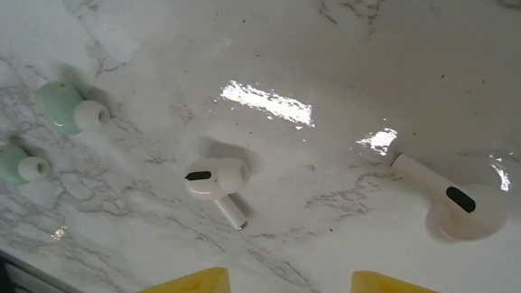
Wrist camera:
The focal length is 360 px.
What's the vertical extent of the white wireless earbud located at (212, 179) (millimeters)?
15 mm

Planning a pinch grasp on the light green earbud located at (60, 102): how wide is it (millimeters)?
15 mm

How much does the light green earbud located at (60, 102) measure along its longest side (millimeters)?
24 mm

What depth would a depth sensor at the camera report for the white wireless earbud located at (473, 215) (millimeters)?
93 mm

